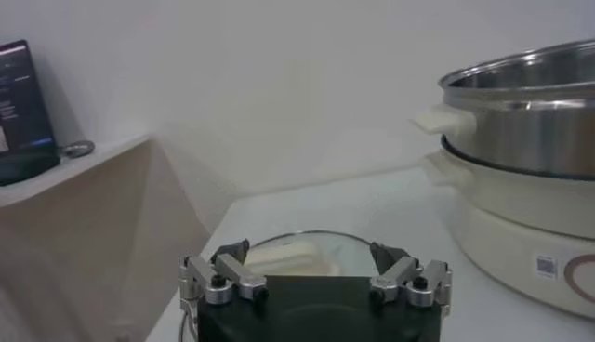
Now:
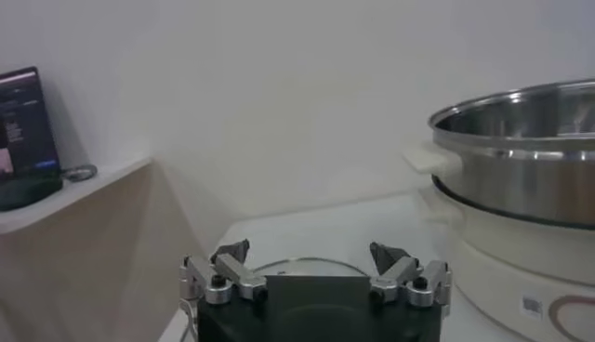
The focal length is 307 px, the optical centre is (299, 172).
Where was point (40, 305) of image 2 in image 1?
[45, 285]
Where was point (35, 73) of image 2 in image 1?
[26, 47]
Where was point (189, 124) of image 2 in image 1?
[187, 99]
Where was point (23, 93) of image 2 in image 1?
[14, 68]
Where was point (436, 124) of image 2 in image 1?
[448, 84]
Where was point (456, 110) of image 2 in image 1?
[467, 72]
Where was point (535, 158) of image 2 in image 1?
[555, 108]
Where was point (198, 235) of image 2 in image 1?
[199, 213]
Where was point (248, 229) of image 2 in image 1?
[250, 206]
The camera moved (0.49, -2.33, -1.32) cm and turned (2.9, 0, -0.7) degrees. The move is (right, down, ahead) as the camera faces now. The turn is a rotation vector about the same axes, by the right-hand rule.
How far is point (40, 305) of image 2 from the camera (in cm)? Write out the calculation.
Same point in image 1: (45, 285)
Lens distortion: small
Corrected for the turn = (45, 285) rotated by (-2.9, 0, 0.7) degrees = (38, 300)
Disparity in y = 300 - 305 = -5 px, too small to triangulate
Depth by eye ≈ 97.0 cm
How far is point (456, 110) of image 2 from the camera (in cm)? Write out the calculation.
Same point in image 1: (467, 72)
Lens distortion: small
Corrected for the turn = (467, 72) rotated by (-2.9, 0, 0.7) degrees = (466, 91)
Disparity in y = 91 - 110 = -19 px
Pixels from centre = 91 - 172 = -81 px
Depth = (focal length * move down - pixels from centre * move ahead) / disparity = (307 * (-2.33) - (-81) * (-1.32)) / (-19) = (-715.31 - 106.92) / (-19) = -822.23 / (-19) = 43.3 cm
